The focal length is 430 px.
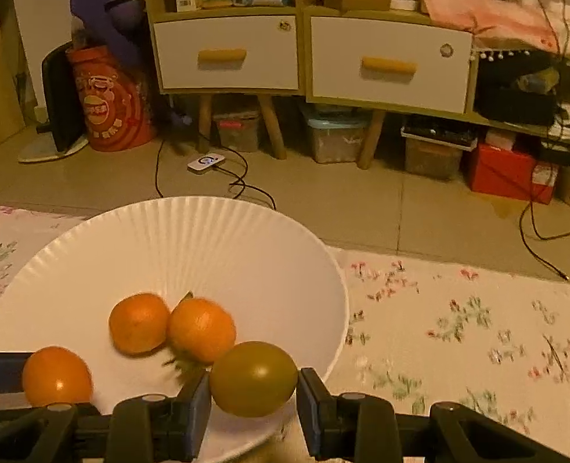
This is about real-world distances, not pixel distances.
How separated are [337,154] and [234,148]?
288mm

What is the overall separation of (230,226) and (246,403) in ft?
0.577

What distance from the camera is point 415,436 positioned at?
86 millimetres

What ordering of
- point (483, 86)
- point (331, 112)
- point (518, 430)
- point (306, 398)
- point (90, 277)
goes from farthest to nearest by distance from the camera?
point (331, 112) > point (483, 86) > point (90, 277) > point (518, 430) > point (306, 398)

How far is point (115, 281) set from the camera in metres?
0.279

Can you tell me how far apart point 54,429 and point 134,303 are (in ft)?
0.546

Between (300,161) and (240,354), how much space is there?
102.9 cm

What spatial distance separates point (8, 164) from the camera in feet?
4.285

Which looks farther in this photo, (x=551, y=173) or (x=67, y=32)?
(x=67, y=32)

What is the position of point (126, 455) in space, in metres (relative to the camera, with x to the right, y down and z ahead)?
(-0.028, 0.039, 0.065)

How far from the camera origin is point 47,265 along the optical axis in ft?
0.859

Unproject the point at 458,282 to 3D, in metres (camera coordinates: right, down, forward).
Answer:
(0.125, 0.034, 0.291)

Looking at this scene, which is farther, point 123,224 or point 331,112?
point 331,112

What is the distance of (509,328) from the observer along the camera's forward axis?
254mm

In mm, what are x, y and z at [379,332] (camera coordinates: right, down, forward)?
(59, 61, 255)

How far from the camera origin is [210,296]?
0.277m

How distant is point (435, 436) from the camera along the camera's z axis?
79mm

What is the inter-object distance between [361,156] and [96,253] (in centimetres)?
90.2

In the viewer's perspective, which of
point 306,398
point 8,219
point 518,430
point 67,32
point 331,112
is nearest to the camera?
point 306,398

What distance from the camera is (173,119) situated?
1.147 metres

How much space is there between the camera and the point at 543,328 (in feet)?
0.828

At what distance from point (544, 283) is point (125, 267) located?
12.33 inches

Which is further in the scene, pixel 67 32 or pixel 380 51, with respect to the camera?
pixel 67 32
